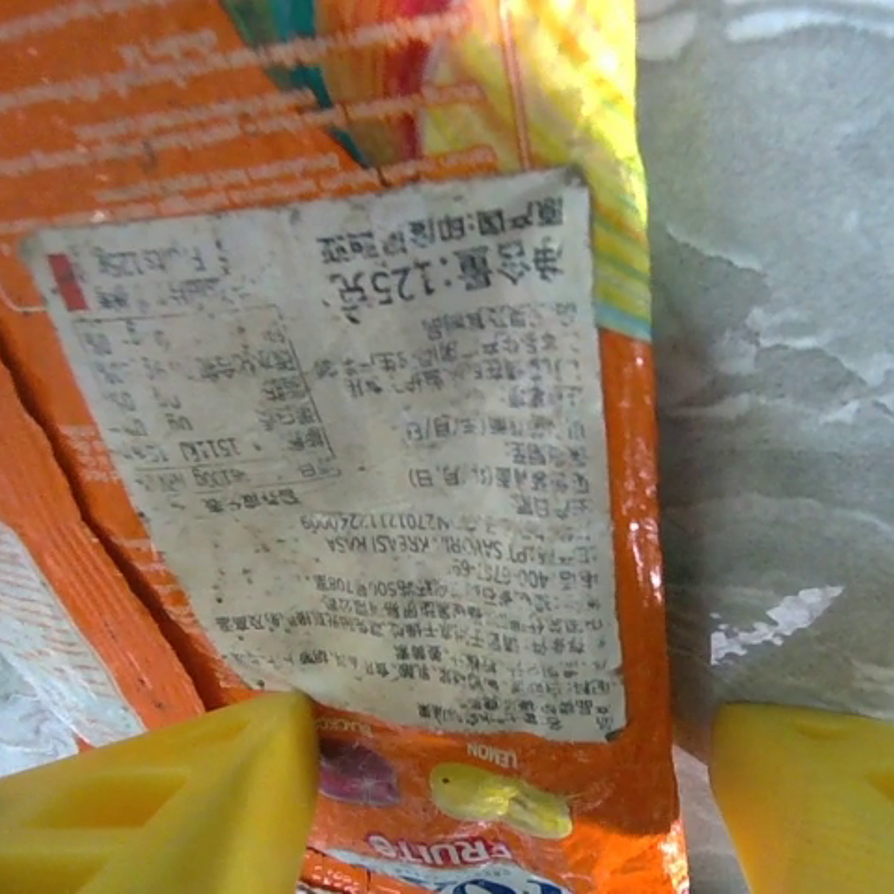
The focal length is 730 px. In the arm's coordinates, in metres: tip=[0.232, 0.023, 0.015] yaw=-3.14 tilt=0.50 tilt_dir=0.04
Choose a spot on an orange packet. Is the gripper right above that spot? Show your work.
Orange packet: pixel (349, 429)
Spot straight below the gripper: (526, 723)
Offset right in the picture: about -0.013 m
Offset up in the picture: about 0.044 m
Picture right, in the arm's axes = (cos(yaw), sin(yaw)) = (cos(-3.14), sin(-3.14)) = (-1.000, -0.002)
Picture up, in the arm's axes = (-sin(yaw), cos(yaw)) = (0.002, -1.000)
Move = offset right * picture right + offset up * picture up = -0.013 * (-1.000, -0.002) + 0.044 * (0.002, -1.000) = (0.013, -0.044) m
Goal = tip + move = (0.232, 0.023) + (0.013, -0.044) = (0.245, -0.021) m
Length of the move = sqrt(0.013^2 + (-0.044)^2) = 0.046 m
Lined up (within 0.02 m)? 0.046 >= 0.02, so no
